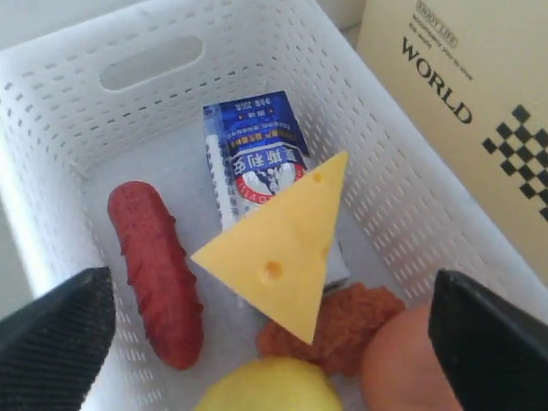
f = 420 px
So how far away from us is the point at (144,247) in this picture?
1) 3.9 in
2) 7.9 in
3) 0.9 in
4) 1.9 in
2)
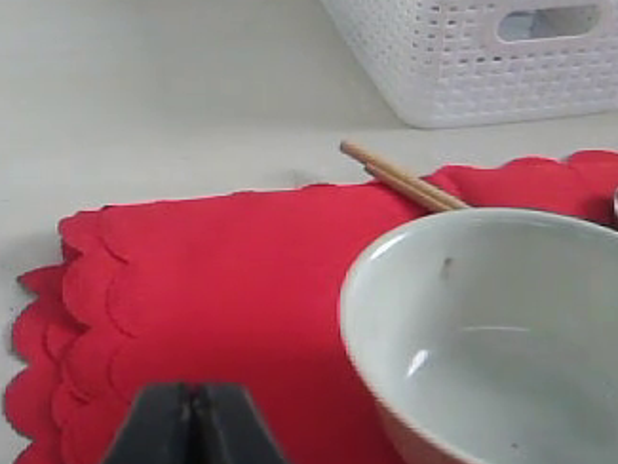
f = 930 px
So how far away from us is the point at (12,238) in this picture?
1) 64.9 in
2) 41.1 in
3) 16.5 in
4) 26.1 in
3)
